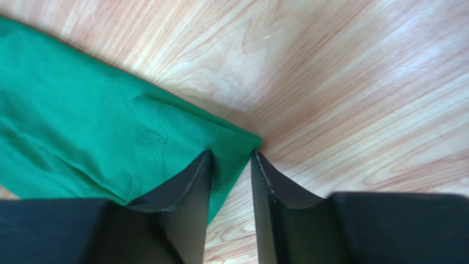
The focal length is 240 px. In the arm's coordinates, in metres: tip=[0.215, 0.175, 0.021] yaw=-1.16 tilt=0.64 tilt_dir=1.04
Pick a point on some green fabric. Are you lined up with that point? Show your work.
Green fabric: pixel (101, 135)
Where the gripper would land if lowered vertically: (233, 155)
Gap right in the picture: about -0.115 m
Gap up in the picture: about -0.002 m
Picture right, in the arm's axes = (cos(yaw), sin(yaw)) = (cos(-1.16), sin(-1.16)) = (0.399, -0.917)
Picture up, in the arm's axes = (-sin(yaw), cos(yaw)) = (0.917, 0.399)
Move = gap right * picture right + gap up * picture up = -0.115 * (0.399, -0.917) + (-0.002) * (0.917, 0.399) = (-0.048, 0.105) m
New position = tip + move = (0.215, 0.175) + (-0.048, 0.105) = (0.167, 0.280) m
Distance to move = sqrt((-0.048)^2 + 0.105^2) = 0.115 m
Lined up (within 0.02 m)? 0.115 >= 0.02, so no
